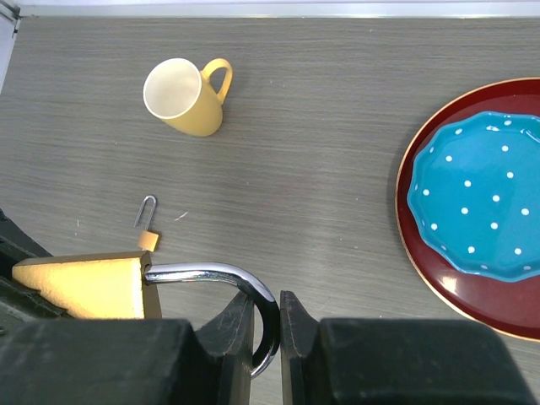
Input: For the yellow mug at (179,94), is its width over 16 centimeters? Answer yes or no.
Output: no
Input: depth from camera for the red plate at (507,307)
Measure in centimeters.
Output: 36.1 centimeters
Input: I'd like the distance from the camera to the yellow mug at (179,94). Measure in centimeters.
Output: 43.2 centimeters
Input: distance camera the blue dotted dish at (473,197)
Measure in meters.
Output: 0.376 meters
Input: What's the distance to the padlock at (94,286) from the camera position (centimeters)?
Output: 12.3 centimeters
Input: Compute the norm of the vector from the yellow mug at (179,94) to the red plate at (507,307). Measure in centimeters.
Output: 46.5 centimeters
